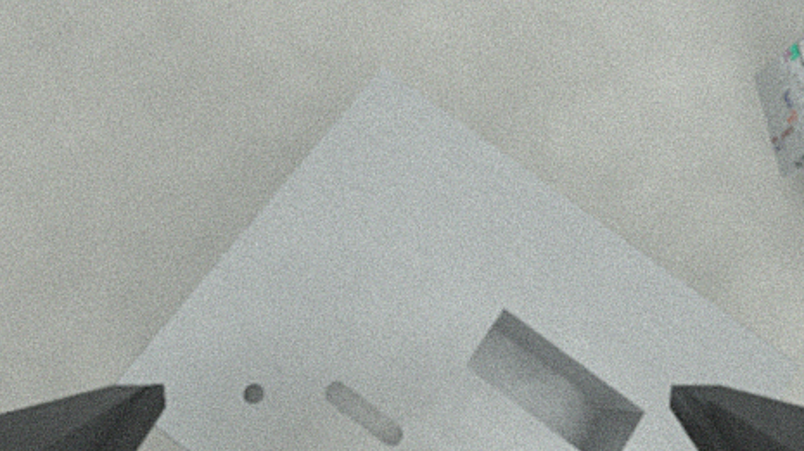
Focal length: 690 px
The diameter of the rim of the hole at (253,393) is 6 mm.
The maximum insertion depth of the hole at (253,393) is 10 mm.
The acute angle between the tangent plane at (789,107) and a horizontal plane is 90 degrees.
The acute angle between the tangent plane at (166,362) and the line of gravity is 90 degrees.
